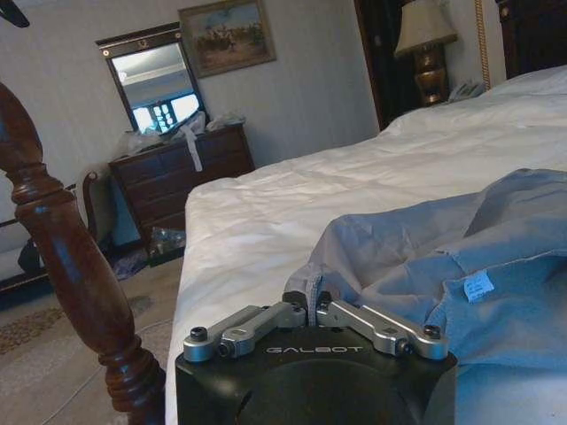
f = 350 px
Question: Depth reading at the small white label at pixel x=478, y=285?
Answer: Estimated at 1 foot.

Question: How far off is the spot at pixel x=106, y=95 from whoever took this picture?
Answer: It's about 11 feet away.

Question: what is distance of the spot at pixel x=531, y=274 to the camera
Answer: 1 foot.

Question: How far off is the spot at pixel x=199, y=153 from whoever took this picture?
Answer: Approximately 10 feet.

Question: From the camera, how far is the spot at pixel x=524, y=289?
Answer: About 1 foot from the camera.

